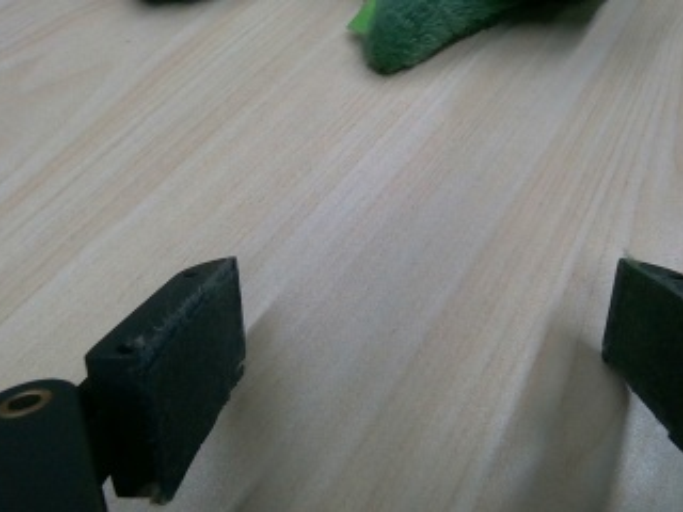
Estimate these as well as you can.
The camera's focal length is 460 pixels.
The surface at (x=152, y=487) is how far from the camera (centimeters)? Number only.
6.4
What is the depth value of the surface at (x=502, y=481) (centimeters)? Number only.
9.0
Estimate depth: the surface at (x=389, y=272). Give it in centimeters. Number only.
11.3
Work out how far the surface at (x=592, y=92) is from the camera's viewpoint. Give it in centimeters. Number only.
13.5
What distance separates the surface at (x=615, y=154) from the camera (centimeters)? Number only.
12.4
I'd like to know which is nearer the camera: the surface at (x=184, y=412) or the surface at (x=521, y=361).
surface at (x=184, y=412)
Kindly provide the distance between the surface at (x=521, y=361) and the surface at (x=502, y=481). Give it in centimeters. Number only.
2.5
